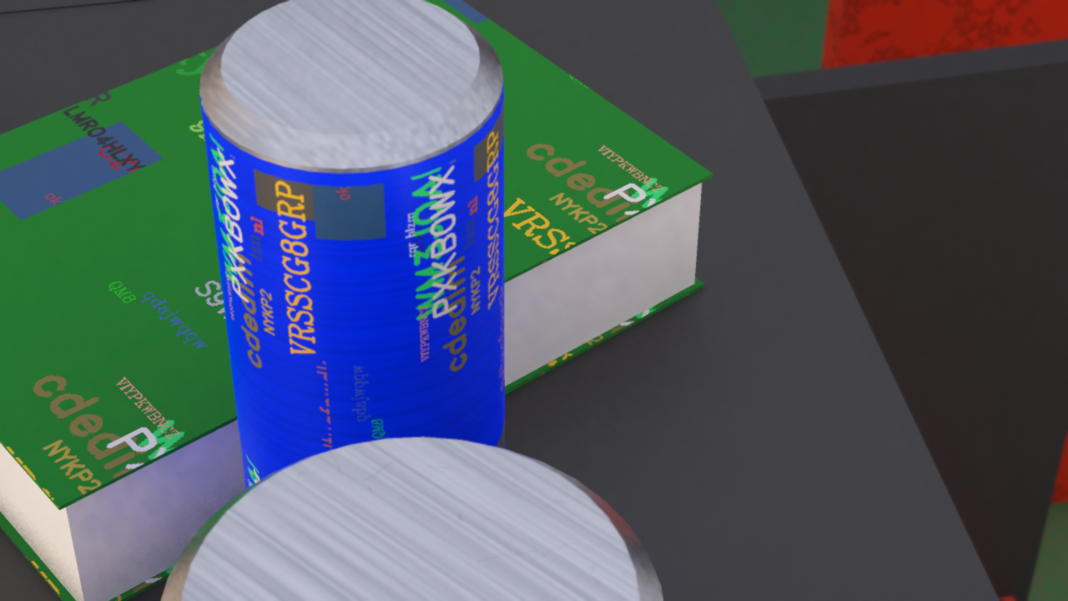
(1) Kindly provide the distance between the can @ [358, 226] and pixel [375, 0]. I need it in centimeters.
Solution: about 4.8 cm
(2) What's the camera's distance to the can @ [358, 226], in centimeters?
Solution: about 35.5 cm
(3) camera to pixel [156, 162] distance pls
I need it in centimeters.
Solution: about 50.6 cm
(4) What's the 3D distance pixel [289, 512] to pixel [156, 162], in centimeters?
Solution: about 20.9 cm
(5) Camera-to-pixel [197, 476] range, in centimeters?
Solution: about 44.2 cm
